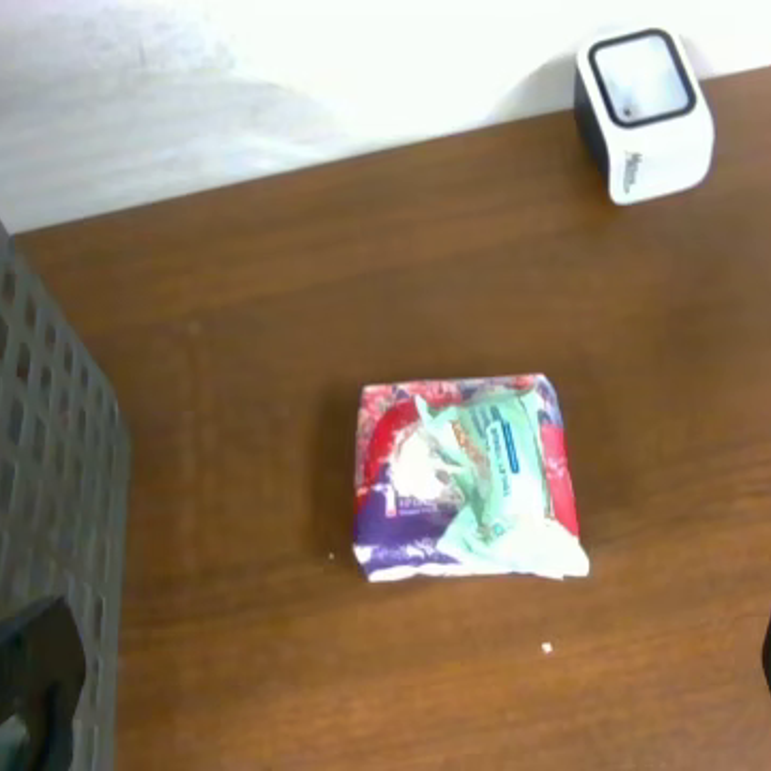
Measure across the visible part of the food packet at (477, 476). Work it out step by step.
Actual size: about 12.9 cm
Opposite edges: (357, 478), (567, 476)
Size in pixels = sqrt((567 - 357)^2 + (478 - 476)^2) = 210 px
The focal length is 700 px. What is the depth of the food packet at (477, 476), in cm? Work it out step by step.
Depth = focal length * actual size / size in pixels = 700 * 12.9 / 210 = 43.0 cm
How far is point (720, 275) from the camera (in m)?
0.548
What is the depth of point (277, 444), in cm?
51.8
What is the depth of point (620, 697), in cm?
40.2
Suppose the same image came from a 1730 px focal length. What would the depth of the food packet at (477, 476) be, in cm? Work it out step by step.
Depth = focal length * actual size / size in pixels = 1730 * 12.9 / 210 = 106.3 cm
